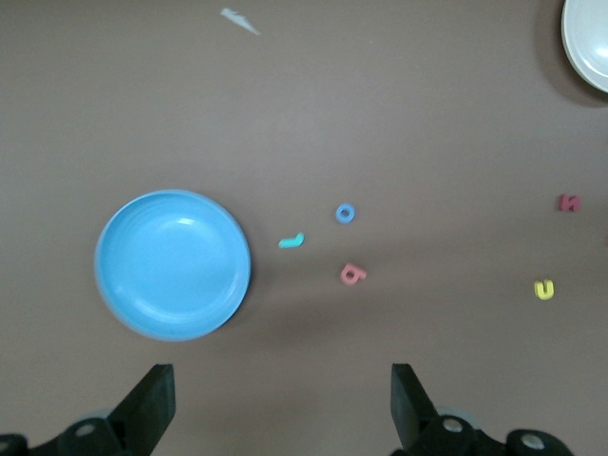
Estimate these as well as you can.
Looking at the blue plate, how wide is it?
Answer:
20 cm.
